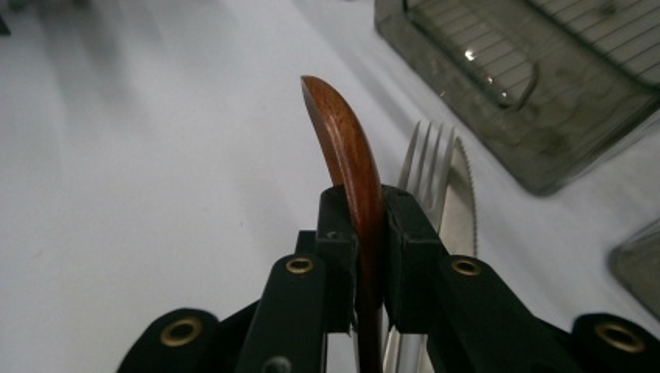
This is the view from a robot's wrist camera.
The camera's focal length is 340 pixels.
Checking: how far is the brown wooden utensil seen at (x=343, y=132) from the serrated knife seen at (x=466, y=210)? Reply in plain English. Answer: The straight-line distance between the brown wooden utensil seen at (x=343, y=132) and the serrated knife seen at (x=466, y=210) is 0.098 meters.
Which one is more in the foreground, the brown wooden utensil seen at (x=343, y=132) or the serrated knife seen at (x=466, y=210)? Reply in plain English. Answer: Between the brown wooden utensil seen at (x=343, y=132) and the serrated knife seen at (x=466, y=210), the one that comes first in depth is the brown wooden utensil.
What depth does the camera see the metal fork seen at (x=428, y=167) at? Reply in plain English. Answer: Along the camera's viewing axis, the metal fork seen at (x=428, y=167) is 0.174 meters out.
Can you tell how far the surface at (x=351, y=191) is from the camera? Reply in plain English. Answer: The surface at (x=351, y=191) is at a depth of 0.085 meters.
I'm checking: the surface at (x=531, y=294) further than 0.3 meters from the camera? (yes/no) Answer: No
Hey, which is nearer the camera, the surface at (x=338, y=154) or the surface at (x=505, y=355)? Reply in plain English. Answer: Between the surface at (x=338, y=154) and the surface at (x=505, y=355), the lens is nearest to the surface at (x=505, y=355).
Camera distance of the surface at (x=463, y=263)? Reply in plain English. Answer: The camera sees the surface at (x=463, y=263) at a depth of 0.068 meters.
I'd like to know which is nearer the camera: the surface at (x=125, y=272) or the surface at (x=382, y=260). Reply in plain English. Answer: Between the surface at (x=125, y=272) and the surface at (x=382, y=260), the one closer to the camera is the surface at (x=382, y=260).
